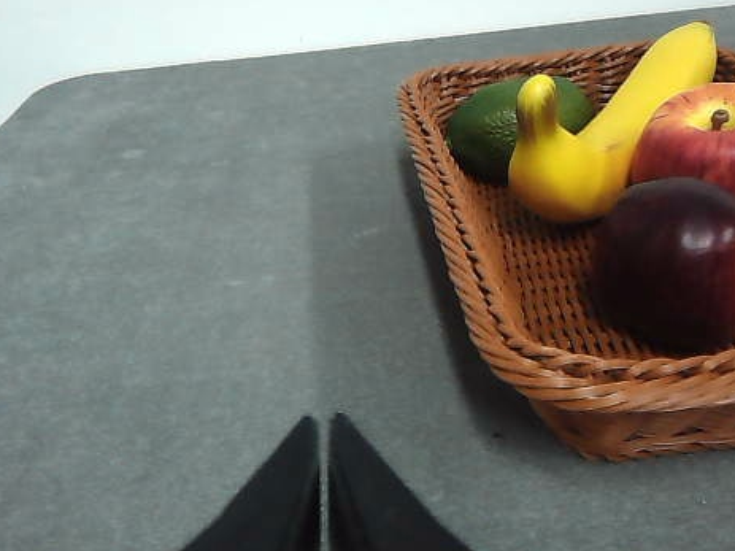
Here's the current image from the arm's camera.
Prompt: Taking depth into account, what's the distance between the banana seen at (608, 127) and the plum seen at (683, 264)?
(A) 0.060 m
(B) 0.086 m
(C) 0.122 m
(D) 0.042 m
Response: C

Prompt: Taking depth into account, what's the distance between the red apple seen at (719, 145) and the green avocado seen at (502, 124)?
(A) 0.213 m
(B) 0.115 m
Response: B

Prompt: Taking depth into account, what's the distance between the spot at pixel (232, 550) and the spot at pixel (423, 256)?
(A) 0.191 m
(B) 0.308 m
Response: B

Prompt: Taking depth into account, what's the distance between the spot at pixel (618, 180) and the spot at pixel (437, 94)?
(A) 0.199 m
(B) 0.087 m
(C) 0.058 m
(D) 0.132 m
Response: D

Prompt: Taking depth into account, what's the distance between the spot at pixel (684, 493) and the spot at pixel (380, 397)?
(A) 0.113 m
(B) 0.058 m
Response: A

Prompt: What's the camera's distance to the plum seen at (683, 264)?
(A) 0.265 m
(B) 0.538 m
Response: A

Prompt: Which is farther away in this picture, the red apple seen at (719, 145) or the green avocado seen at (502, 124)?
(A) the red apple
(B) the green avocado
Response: B

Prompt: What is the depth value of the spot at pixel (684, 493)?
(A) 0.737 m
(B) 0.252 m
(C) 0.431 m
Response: B

